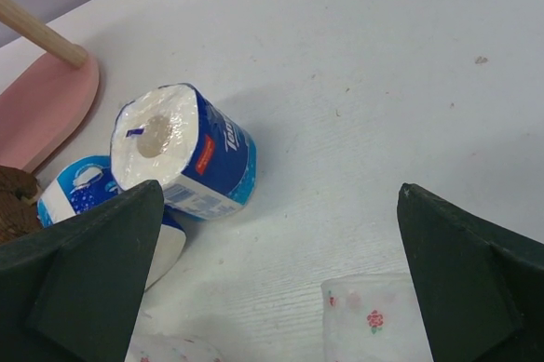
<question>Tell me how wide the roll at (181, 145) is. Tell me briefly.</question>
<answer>Maybe 9.6 cm.</answer>
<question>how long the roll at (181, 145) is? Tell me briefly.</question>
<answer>Looks like 14.4 cm.</answer>
